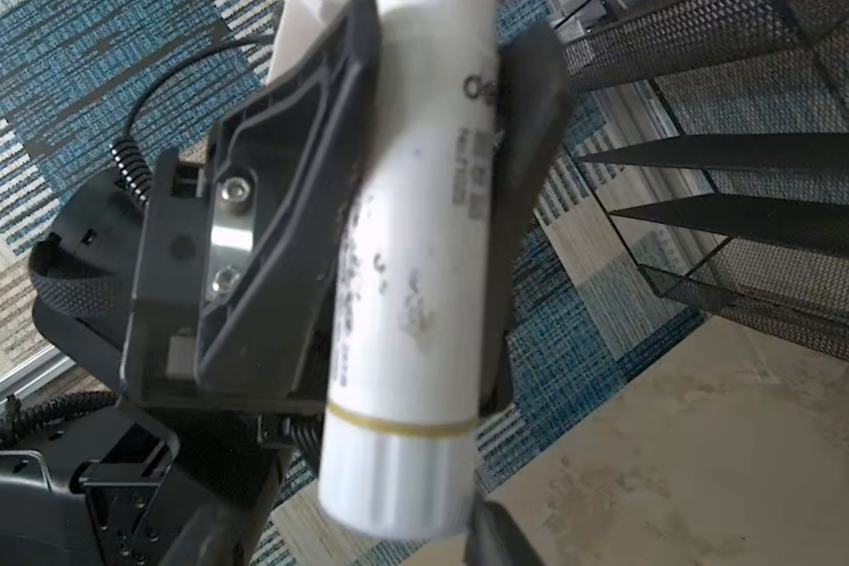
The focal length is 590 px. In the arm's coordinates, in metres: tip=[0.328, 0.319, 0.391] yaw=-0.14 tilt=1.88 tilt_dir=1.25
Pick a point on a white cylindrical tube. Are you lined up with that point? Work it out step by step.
White cylindrical tube: at (396, 467)
Spot straight below the gripper: below the image
Offset right in the image ~ 0.015 m
Offset up in the image ~ -0.009 m (as if seen from straight overhead; perspective puts the point's pixel above the landing spot)
Image right, in the arm's axes = (cos(yaw), sin(yaw)) = (cos(-0.14), sin(-0.14)) = (0.990, -0.140)
Image up, in the arm's axes = (-sin(yaw), cos(yaw)) = (0.140, 0.990)
Move = offset right * image right + offset up * image up = 0.015 * (0.990, -0.140) + (-0.009) * (0.140, 0.990) = (0.014, -0.011) m
Target = tip + move = (0.328, 0.319) + (0.014, -0.011) = (0.342, 0.308) m
Distance to move = sqrt(0.014**2 + (-0.011)**2) = 0.018 m
Lined up (within 0.02 m)? 0.018 < 0.02, so yes
